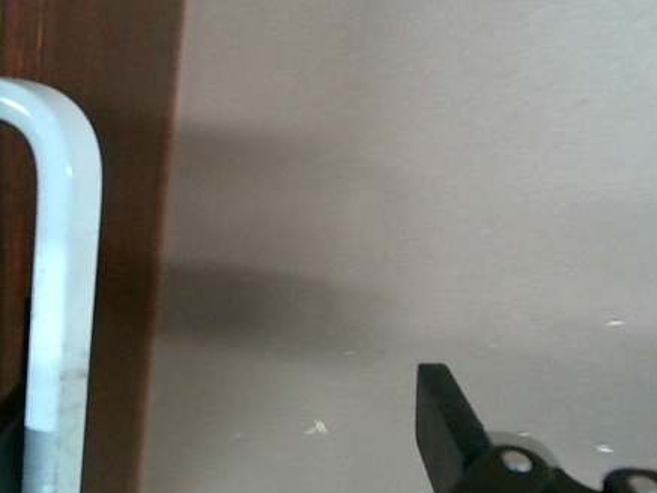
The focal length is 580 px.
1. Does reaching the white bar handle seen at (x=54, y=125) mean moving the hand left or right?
left
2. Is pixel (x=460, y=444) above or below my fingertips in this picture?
below
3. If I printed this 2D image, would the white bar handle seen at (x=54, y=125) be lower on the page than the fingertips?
no
